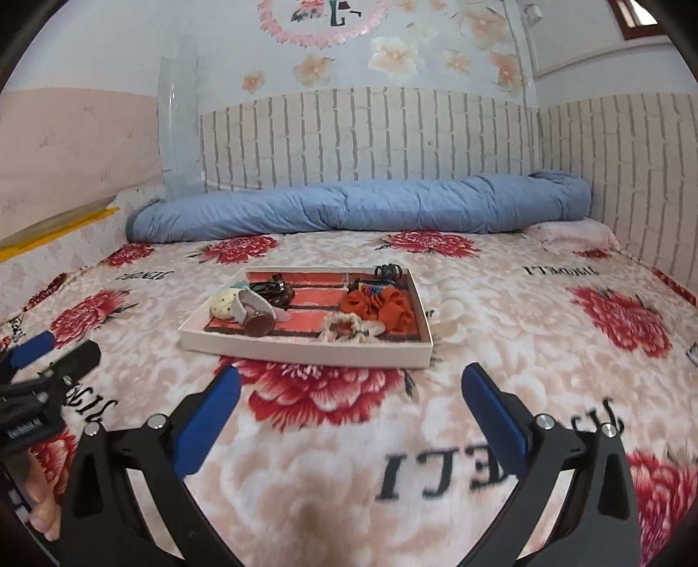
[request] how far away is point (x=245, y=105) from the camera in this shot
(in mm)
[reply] about 1070 mm
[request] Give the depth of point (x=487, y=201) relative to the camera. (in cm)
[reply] about 81.2 cm
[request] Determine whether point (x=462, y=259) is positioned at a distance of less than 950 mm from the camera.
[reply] yep
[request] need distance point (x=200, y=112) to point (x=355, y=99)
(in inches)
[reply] about 33.2 in
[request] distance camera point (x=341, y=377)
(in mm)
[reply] about 296 mm
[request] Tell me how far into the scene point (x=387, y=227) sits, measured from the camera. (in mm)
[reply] about 866 mm
